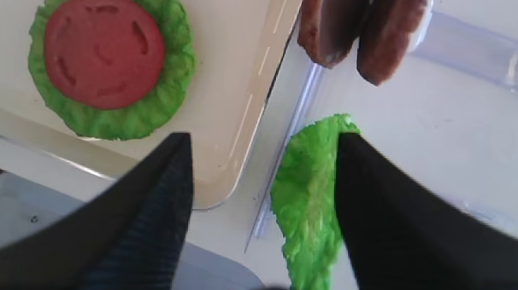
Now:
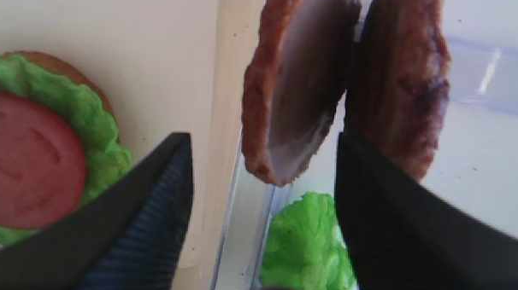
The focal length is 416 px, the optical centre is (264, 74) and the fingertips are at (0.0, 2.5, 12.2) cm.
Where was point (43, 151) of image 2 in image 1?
[136, 43]
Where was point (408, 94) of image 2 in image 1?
out of view
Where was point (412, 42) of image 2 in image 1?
out of view
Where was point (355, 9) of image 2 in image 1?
out of view
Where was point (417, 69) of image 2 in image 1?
out of view
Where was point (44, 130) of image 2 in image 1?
[142, 26]
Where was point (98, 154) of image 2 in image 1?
[173, 57]
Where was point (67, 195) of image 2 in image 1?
[144, 82]
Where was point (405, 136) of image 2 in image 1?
out of view
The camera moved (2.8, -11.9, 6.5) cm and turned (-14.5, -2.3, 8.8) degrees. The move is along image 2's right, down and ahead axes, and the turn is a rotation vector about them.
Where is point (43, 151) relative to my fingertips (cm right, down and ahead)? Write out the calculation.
Same point in image 1: (136, 43)
Lens distortion: small
With the camera's turn undone = (136, 43) rotated by (14.5, 2.3, -8.8) degrees = (137, -46)
Shift in y = -46 - 151 = -197 px
Pixels from centre = -46 - 74 = -120 px
Depth = (focal length * move down - pixels from centre * move ahead) / shift = (416 * (-11.9) - (-120) * 6.5) / (-197) = (-4950.4 - (-780)) / (-197) = -4170.4 / (-197) = 21.2 cm
Right of the camera = (x - centre x) * depth / focal length = (43 - 264) * 21.2 / 416 = -11.3 cm
Down from the camera = (y - centre y) * depth / focal length = (151 - 74) * 21.2 / 416 = 3.9 cm
Offset = (right, down, depth) - fingertips = (-11.3, 3.9, 21.2) - (0.0, 2.5, 12.2) = (-11.3, 1.4, 9.0) cm
Between the fingers? no
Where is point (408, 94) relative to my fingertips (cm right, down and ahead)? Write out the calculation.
Same point in image 1: out of view, so can't triangulate
Depth: about 12.1 cm
Right of the camera = (x - centre x) * depth / focal length = (408 - 264) * 12.1 / 416 = 4.2 cm
Down from the camera = (y - centre y) * depth / focal length = (94 - 74) * 12.1 / 416 = 0.6 cm
Offset = (right, down, depth) - fingertips = (4.2, 0.6, 12.1) - (0.0, 2.5, 12.2) = (4.2, -1.9, -0.1) cm
Between the fingers? no
